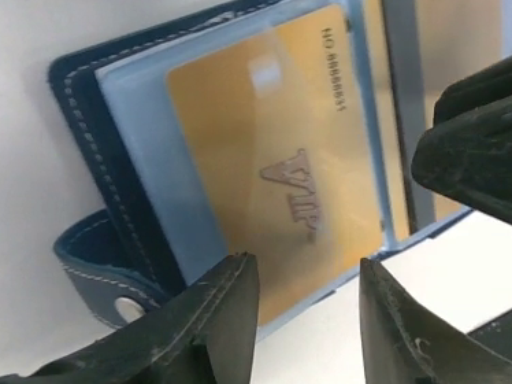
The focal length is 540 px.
[request] How far ahead, along the approach direction, is the card holder @ 253,124 from the gripper fingers?
[reply] 1.1 inches
[request] Which way is the card holder @ 253,124 from the fingertips, left or right, and how far?
[reply] 0.6 inches left
